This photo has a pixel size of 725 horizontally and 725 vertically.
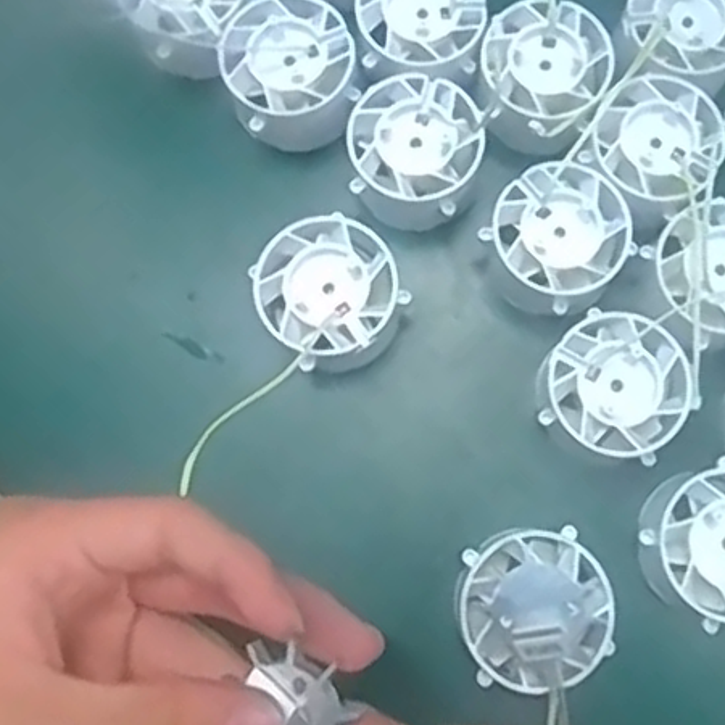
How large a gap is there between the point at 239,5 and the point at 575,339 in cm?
17.5

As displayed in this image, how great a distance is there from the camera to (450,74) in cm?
35.6

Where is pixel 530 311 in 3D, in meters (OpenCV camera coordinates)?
(0.066, -0.020, 0.381)

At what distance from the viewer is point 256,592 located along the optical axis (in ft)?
0.807

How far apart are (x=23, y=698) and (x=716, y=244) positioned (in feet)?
0.841

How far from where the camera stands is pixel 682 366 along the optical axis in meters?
0.335

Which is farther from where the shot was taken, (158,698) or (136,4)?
(136,4)

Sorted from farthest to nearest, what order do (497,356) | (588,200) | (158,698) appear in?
1. (497,356)
2. (588,200)
3. (158,698)

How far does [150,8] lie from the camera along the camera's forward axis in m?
0.364

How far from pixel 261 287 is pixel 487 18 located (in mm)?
132

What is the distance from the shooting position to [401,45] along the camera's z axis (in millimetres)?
361

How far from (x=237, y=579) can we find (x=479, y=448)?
0.144 m

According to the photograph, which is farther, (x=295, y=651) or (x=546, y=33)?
(x=546, y=33)

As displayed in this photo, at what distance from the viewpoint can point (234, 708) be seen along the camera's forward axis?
0.258 m

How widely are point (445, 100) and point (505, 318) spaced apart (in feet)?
0.286

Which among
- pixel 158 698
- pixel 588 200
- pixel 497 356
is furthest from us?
pixel 497 356

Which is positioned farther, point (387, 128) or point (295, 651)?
point (387, 128)

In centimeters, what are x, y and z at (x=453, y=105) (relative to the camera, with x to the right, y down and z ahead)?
(3.4, -9.6, 35.7)

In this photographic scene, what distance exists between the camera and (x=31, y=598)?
257mm

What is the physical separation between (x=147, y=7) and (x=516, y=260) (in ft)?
0.542

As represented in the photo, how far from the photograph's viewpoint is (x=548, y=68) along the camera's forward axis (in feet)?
1.181

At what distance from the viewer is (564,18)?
0.356m

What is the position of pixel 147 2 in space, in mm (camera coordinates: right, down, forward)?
(-79, -133, 363)
